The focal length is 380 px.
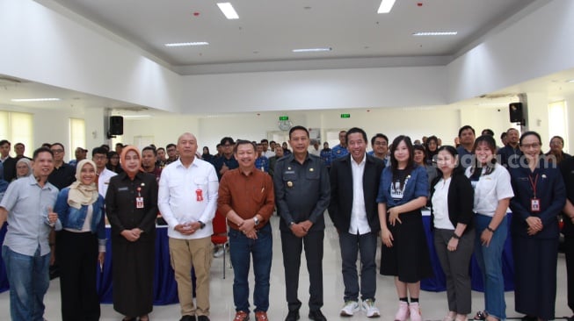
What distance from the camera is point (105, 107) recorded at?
9.81m

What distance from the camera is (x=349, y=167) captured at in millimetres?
3270

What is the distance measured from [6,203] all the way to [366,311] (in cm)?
296

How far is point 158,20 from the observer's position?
8.28 metres

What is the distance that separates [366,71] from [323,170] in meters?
9.28

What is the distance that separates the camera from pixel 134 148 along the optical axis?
3.13 m

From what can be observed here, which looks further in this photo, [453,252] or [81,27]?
[81,27]

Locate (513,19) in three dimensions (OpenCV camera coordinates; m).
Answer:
(5.14, -3.19, 8.56)

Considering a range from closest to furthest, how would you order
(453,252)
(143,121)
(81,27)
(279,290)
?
(453,252), (279,290), (81,27), (143,121)

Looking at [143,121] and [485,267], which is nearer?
[485,267]

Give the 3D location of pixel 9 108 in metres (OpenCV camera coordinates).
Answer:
(-7.39, -1.39, 10.05)

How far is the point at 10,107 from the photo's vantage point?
10.1 m

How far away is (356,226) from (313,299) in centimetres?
71

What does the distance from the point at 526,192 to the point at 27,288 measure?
388 cm

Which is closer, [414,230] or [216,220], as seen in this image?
[414,230]

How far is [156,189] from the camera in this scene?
320 cm

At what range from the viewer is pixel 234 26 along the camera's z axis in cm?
871

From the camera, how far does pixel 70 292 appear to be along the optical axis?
300 centimetres

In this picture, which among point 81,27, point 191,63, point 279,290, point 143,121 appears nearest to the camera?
point 279,290

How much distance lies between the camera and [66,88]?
6777 millimetres

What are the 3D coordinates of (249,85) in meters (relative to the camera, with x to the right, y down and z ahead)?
(-1.19, -2.36, 11.89)

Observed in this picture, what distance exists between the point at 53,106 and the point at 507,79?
11185 millimetres

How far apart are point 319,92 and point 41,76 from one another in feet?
24.9
